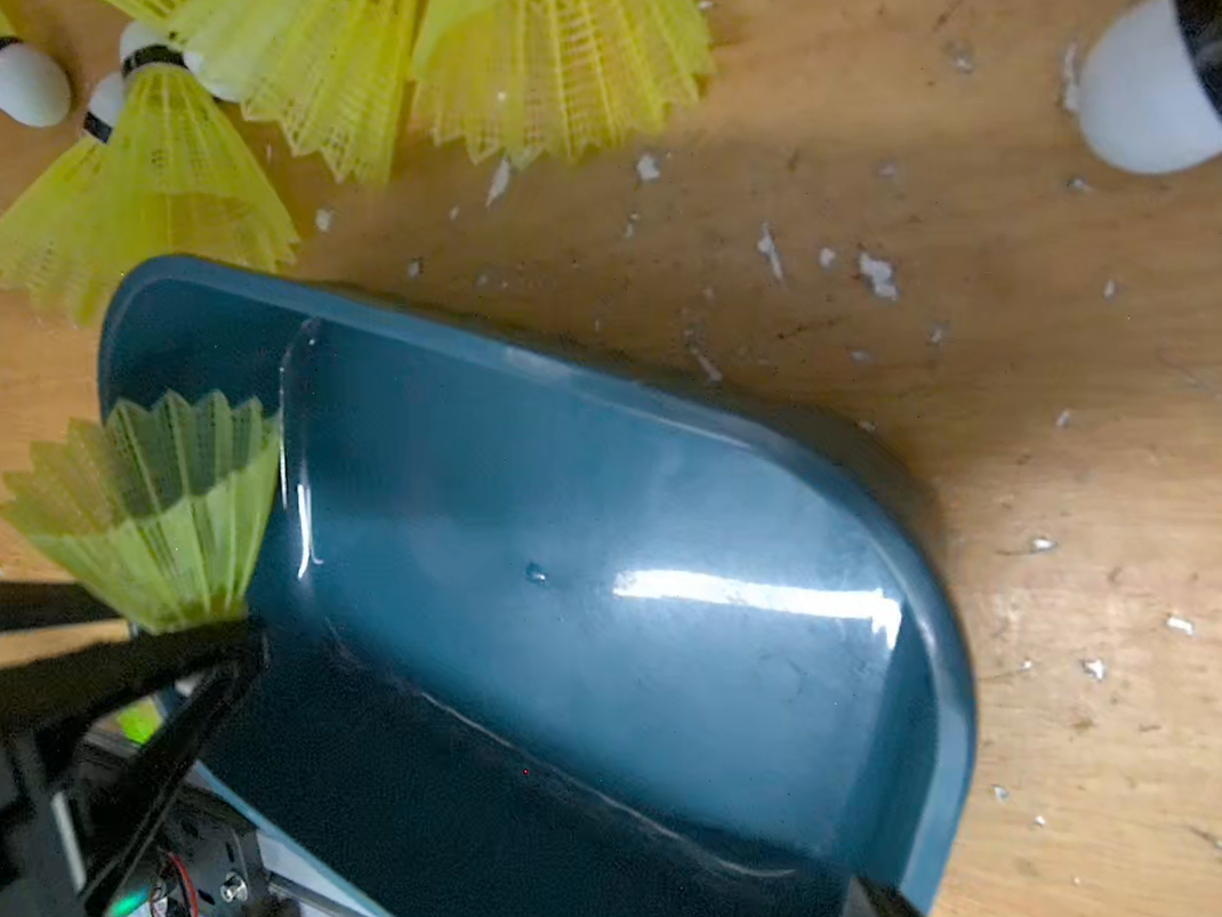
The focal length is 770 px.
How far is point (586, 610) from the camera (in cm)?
22.9
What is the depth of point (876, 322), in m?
0.169
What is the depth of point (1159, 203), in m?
0.139
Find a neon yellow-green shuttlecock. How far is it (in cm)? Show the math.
Position in the image: (141, 500)
Edge pixels: (7, 475), (265, 528)
Apparent size = sqrt((265 - 7)^2 + (528 - 475)^2) = 263 px
True size ≈ 6.5 cm
Distance = focal length * true size / apparent size = 770 * 6.5 / 263 = 19.0 cm
